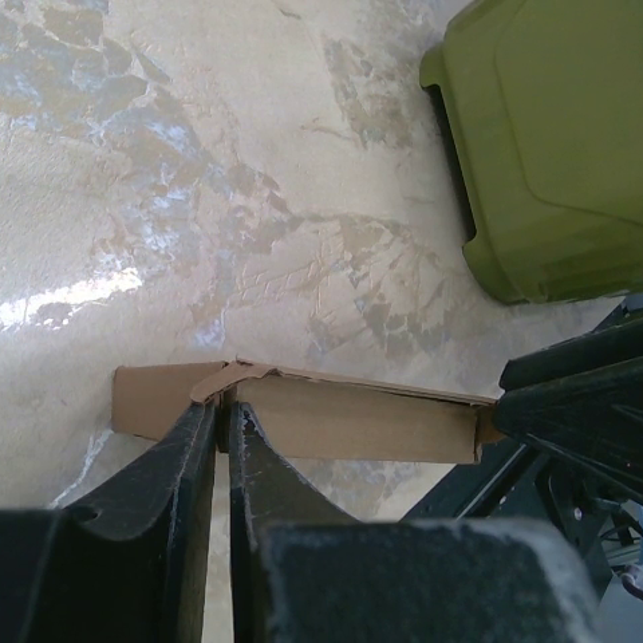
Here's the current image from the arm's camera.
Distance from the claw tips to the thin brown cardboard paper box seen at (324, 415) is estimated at 0.040 meters.
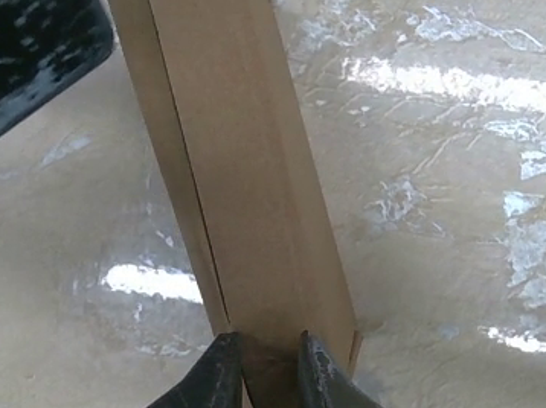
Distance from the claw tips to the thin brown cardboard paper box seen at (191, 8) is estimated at 0.082 meters.
